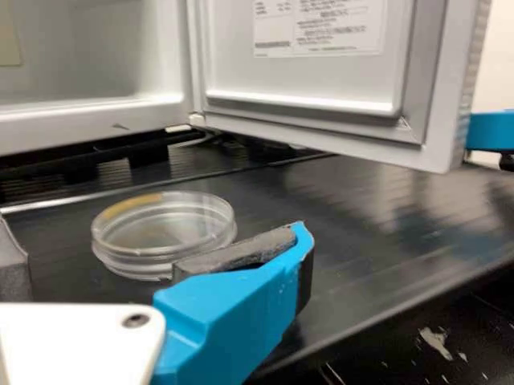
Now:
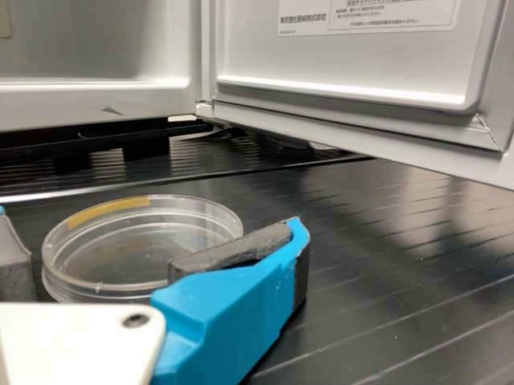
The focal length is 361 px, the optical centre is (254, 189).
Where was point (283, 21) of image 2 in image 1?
[257, 46]
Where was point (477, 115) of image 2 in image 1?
[401, 118]
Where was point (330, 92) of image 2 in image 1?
[297, 104]
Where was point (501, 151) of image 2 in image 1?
[420, 144]
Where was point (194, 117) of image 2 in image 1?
[189, 127]
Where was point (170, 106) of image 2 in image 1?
[168, 119]
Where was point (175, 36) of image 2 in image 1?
[168, 59]
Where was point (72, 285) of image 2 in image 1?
[118, 252]
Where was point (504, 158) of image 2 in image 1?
[423, 149]
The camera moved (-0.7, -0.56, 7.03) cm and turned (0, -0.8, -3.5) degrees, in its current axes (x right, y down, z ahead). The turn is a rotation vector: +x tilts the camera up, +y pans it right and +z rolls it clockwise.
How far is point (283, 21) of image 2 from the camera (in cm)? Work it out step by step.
Match in image 1: (257, 46)
Lens distortion: small
With the camera's turn undone = (257, 46) rotated by (0, 0.8, 3.5) degrees = (271, 47)
Disparity in y = 47 − 21 = 26 px
Pixels from centre = 47 − 189 = -142 px
Depth = (focal length × move down − pixels from centre × move ahead) / disparity = (361 × (-0.56) − (-142) × 7.03) / 26 = (-202.16 − (-998.26)) / 26 = 796.1 / 26 = 30.6 cm
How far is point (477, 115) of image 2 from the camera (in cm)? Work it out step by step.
Match in image 1: (401, 118)
Lens distortion: small
With the camera's turn undone = (401, 118) rotated by (0, 0.8, 3.5) degrees = (411, 127)
Disparity in x = 411 − 477 = -66 px
Pixels from centre = 411 − 254 = 157 px
Depth = (focal length × move right − pixels from centre × move ahead) / disparity = (361 × (-0.7) − 157 × 7.03) / (-66) = (-252.7 − 1103.71) / (-66) = -1356.41 / (-66) = 20.6 cm
